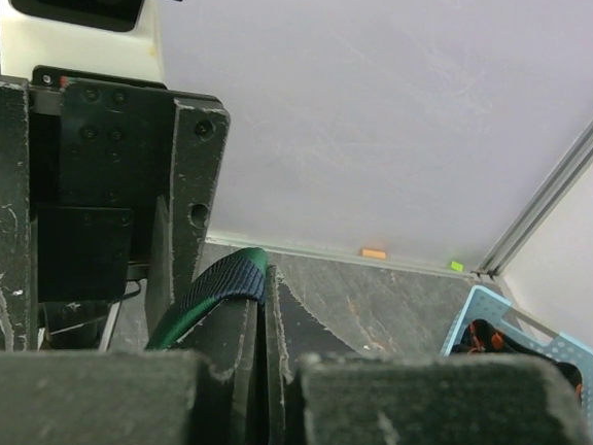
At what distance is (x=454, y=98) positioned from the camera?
0.73 m

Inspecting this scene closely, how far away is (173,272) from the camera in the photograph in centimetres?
16.2

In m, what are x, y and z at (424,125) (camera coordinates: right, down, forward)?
(0.212, -0.162, 0.754)

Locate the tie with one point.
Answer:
(230, 276)

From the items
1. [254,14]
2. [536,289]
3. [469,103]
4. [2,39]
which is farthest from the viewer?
[536,289]

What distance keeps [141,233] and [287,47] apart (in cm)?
53.3

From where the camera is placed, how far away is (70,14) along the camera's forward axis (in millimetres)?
152

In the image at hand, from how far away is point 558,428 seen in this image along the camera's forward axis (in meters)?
0.03

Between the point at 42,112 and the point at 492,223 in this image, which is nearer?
the point at 42,112

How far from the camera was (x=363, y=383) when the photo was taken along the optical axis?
0.03m

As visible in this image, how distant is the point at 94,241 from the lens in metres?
0.18

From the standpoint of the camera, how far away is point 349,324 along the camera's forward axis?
2.400 feet

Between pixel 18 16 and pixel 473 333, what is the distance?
2.358 ft

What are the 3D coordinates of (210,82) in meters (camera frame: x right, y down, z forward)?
(-0.134, -0.216, 0.680)

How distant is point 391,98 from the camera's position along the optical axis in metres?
0.72

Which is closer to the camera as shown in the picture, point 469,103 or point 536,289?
point 469,103

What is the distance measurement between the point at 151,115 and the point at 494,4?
2.063 feet

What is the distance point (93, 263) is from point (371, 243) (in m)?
0.78
